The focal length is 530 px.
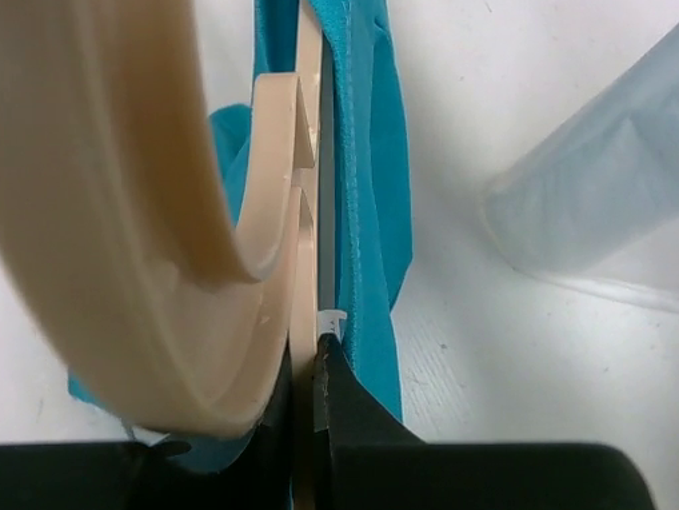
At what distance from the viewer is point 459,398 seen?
401mm

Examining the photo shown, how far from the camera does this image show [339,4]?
14.5 cm

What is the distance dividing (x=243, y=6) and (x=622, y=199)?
0.36 m

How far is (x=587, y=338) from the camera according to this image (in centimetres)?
42.0

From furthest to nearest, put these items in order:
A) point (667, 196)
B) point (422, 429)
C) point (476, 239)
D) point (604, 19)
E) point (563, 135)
point (604, 19) → point (476, 239) → point (422, 429) → point (563, 135) → point (667, 196)

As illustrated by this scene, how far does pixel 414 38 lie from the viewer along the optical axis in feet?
1.58

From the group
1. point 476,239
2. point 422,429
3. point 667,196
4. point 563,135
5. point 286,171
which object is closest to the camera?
point 286,171

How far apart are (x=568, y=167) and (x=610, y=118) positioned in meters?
0.04

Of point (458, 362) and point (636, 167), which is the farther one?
point (458, 362)

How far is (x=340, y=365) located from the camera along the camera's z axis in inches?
4.56

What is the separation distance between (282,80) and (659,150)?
0.20 m

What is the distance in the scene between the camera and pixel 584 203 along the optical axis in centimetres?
31.0

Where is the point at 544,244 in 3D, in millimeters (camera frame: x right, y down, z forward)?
(144, -7, 374)

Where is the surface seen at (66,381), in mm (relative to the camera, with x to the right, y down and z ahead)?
(-204, 94, 382)

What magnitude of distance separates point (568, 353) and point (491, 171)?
161mm

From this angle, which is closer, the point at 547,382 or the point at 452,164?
the point at 547,382

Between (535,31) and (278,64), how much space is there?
414mm

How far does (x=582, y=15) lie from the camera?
1.647 ft

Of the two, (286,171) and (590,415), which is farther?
(590,415)

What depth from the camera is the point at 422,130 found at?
1.504 ft

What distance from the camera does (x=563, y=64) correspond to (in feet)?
1.60

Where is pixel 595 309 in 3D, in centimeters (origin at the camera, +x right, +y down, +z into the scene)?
(20.7, 4.4, 42.7)

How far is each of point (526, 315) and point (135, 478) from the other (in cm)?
42.4
